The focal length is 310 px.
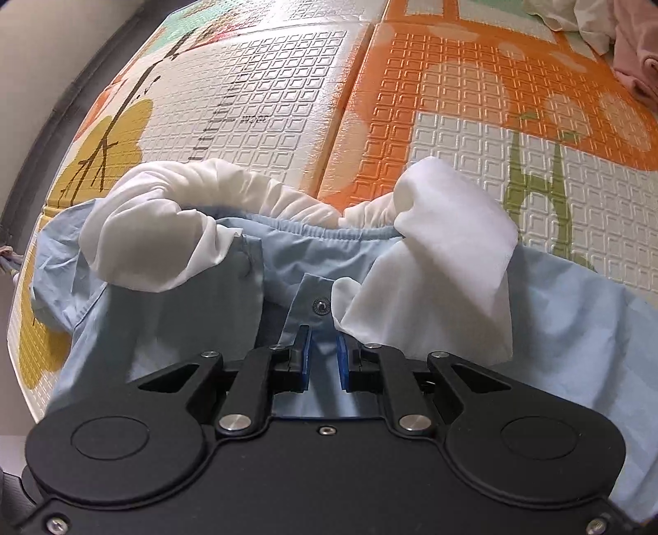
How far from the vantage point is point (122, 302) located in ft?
0.529

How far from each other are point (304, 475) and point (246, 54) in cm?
37.6

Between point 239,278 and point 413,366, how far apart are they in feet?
0.310

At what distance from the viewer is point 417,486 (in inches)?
1.47

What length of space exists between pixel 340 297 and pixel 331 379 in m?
0.038

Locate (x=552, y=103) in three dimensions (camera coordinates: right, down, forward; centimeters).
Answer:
(19.3, -13.5, 18.4)

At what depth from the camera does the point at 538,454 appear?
38mm

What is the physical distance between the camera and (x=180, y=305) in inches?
5.82

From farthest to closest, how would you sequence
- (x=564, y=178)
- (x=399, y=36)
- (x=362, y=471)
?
(x=399, y=36) > (x=564, y=178) > (x=362, y=471)

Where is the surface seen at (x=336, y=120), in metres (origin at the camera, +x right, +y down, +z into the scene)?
(0.006, -0.108, 0.219)

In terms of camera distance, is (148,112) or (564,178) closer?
(564,178)

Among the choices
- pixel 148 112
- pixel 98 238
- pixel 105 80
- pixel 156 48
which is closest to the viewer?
pixel 98 238

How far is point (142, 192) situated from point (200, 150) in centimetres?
11.6

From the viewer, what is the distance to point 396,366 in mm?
79

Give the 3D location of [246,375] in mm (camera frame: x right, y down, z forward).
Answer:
(-21, 29, 73)

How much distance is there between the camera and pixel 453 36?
0.231 metres

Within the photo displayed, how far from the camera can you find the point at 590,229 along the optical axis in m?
0.151

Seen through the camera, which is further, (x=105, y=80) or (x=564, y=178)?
(x=105, y=80)

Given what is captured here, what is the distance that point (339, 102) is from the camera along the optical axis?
0.224 m

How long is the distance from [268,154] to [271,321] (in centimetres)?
13.7

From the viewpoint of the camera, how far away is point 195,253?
13.2cm

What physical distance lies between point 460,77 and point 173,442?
28.8 cm

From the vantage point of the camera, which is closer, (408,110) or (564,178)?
(564,178)
